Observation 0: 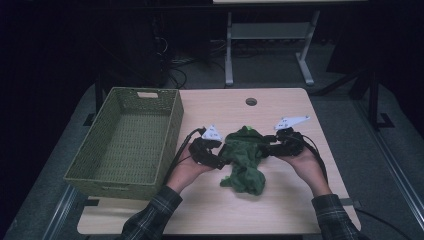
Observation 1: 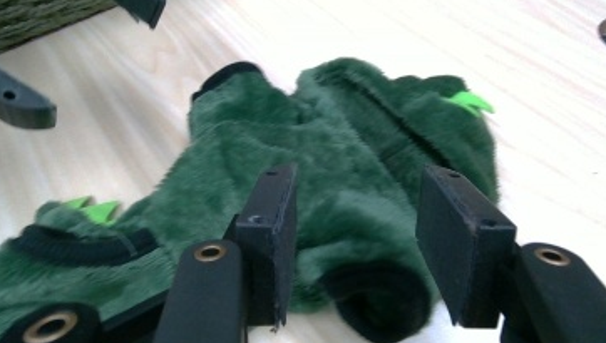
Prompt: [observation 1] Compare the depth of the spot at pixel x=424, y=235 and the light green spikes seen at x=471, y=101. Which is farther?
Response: That would be the light green spikes seen at x=471, y=101.

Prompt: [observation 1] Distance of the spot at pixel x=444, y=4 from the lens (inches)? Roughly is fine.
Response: About 11 in.

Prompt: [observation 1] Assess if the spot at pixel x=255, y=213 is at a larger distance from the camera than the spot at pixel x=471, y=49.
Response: no

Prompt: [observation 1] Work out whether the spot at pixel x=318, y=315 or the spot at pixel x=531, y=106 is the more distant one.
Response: Farther: the spot at pixel x=531, y=106

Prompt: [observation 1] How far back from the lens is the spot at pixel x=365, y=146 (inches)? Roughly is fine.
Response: Approximately 7 in.

